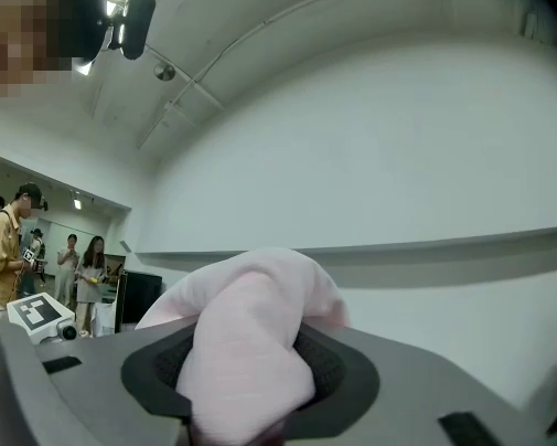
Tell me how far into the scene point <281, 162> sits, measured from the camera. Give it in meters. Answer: 0.902 meters
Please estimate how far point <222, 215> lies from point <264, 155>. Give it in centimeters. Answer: 45.9 centimeters
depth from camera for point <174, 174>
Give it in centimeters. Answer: 172.7 centimeters
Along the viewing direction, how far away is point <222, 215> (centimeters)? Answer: 101.3 centimeters
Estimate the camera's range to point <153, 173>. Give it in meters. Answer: 2.286 meters
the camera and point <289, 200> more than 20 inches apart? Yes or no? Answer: yes
